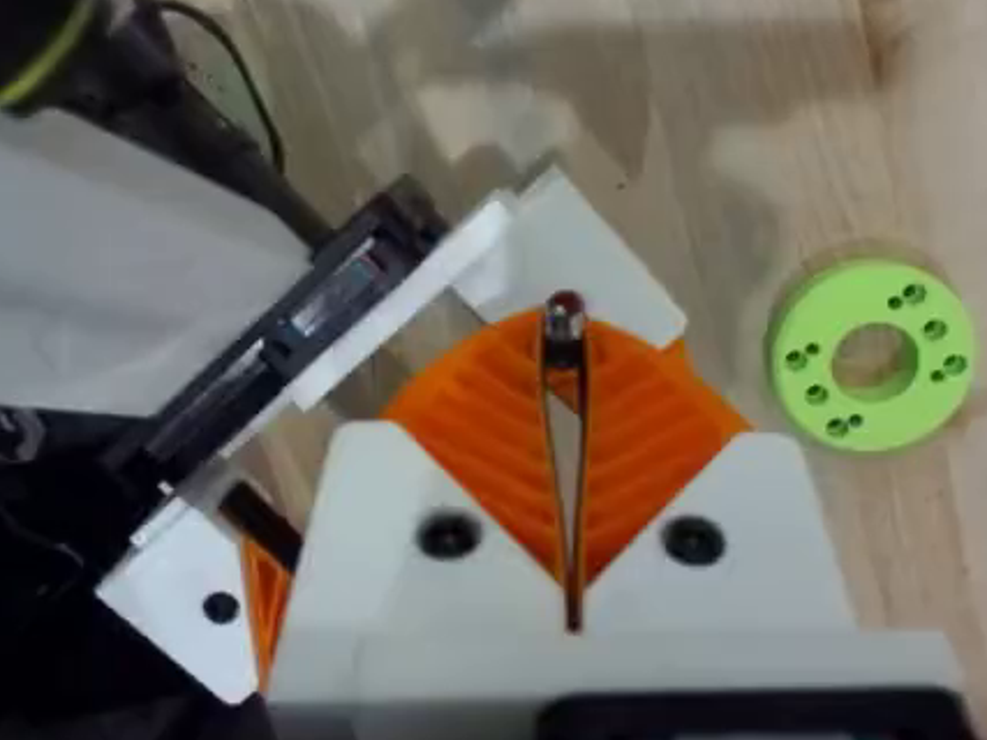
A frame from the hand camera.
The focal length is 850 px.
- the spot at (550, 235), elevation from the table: 17 cm
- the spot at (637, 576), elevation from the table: 29 cm
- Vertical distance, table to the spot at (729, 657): 31 cm
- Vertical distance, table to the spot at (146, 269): 23 cm
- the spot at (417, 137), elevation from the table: 0 cm
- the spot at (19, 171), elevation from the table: 26 cm
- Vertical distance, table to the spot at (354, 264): 19 cm
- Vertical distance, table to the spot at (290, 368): 19 cm
